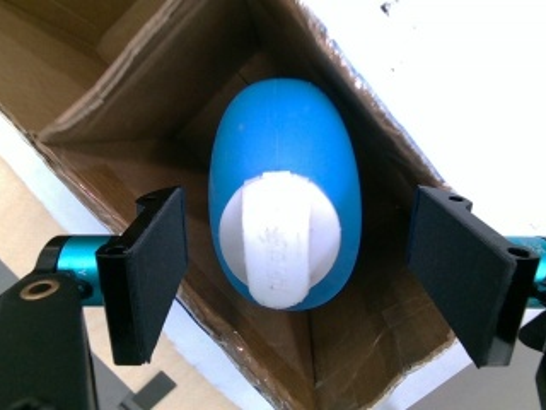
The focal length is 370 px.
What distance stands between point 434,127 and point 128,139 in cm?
21.3

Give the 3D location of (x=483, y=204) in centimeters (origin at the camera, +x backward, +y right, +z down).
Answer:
(-28.4, 16.1, -0.1)

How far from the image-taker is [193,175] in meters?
0.253

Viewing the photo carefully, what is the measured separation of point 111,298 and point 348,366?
0.123 m

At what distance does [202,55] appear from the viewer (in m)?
0.177

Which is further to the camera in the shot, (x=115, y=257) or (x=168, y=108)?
(x=168, y=108)

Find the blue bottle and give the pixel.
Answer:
[284, 171]

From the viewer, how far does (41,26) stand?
8.44 inches

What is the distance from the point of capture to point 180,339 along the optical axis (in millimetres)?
328

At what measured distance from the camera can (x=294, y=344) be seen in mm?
184

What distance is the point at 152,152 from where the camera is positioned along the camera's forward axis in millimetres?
217

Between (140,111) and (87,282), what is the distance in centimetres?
11.6

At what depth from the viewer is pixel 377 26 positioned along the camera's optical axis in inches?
10.47

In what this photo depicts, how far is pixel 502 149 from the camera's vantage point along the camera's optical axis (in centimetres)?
27.6

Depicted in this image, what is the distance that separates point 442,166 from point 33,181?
33.6 centimetres

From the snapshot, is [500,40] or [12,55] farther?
[500,40]

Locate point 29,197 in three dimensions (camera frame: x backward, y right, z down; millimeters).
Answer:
(-321, -215, -7)

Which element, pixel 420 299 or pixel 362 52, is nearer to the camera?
pixel 420 299
